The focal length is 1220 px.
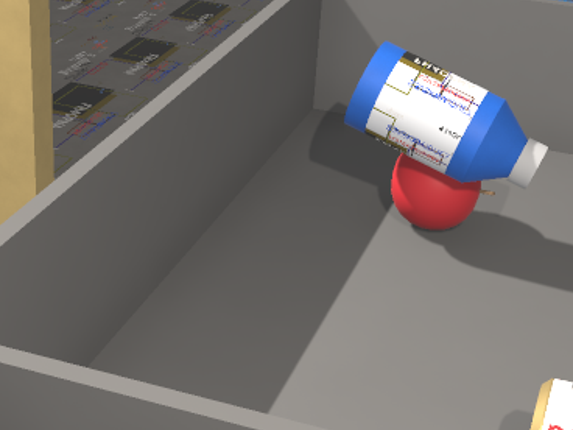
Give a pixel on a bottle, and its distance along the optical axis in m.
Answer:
[441, 120], 0.758 m

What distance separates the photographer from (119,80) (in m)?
2.884

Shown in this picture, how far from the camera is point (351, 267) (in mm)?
789

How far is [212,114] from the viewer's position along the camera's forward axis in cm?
78.6

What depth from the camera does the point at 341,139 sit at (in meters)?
0.975

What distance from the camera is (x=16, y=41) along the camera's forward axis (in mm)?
1711

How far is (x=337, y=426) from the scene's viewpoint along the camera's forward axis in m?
0.635

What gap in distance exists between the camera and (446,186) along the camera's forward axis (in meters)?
0.804

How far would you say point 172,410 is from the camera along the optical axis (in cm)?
44.3

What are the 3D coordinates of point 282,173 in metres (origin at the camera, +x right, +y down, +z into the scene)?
(-0.003, -0.031, 0.910)
